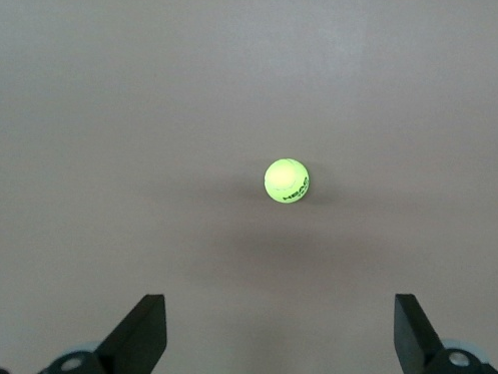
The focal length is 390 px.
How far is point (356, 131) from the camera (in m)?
0.600
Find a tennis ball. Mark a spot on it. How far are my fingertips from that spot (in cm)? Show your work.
Where the fingertips would meet: at (281, 300), depth ≈ 16.4 cm
Tennis ball: at (288, 180), depth ≈ 56.2 cm
Forward = object depth − fingertip depth = 56.2 − 16.4 = 39.8 cm
Right of the fingertips ≈ -1.5 cm
Down from the fingertips ≈ -2.3 cm
Straight-line distance = √(forward² + right² + down²) = √(39.8² + (-1.5)² + (-2.3)²) = 39.9 cm
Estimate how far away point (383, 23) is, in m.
0.575
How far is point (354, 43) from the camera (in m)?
0.581
